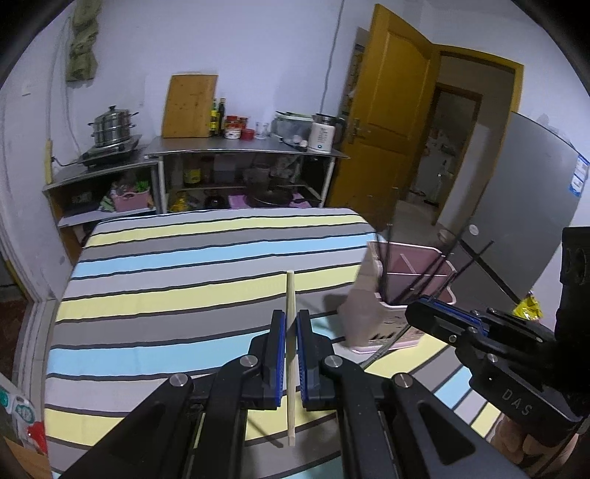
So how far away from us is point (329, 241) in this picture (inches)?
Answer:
The camera is 21.0 in from point (329, 241).
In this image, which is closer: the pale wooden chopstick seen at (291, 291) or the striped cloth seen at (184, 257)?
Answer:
The pale wooden chopstick is closer.
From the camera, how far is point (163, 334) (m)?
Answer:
About 0.273 m from the camera.
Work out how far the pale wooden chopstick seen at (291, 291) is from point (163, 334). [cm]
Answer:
Approximately 24.5 cm.
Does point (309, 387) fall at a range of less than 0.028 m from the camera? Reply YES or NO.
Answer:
NO.
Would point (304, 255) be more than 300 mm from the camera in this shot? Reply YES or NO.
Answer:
YES.
